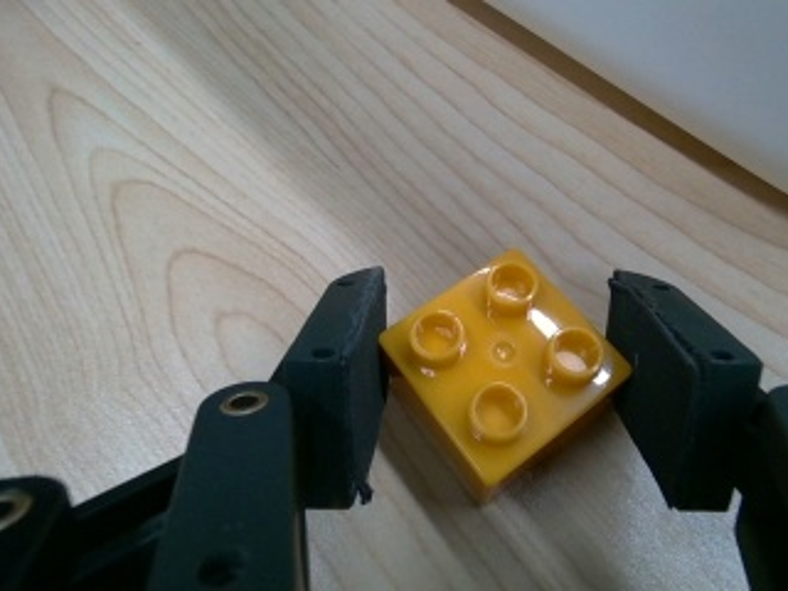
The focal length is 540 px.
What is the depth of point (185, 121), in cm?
14.8
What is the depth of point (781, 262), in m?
0.124
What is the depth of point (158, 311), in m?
0.119
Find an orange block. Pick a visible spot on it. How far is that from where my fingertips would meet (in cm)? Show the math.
Where the fingertips would meet: pixel (496, 326), depth ≈ 11.2 cm
Orange block: pixel (501, 355), depth ≈ 8.3 cm
Forward = object depth - fingertip depth = 8.3 - 11.2 = -2.9 cm
Right of the fingertips ≈ -0.2 cm
Down from the fingertips ≈ 0.3 cm
Straight-line distance = √(forward² + right² + down²) = √((-2.9)² + (-0.2)² + 0.3²) = 2.9 cm
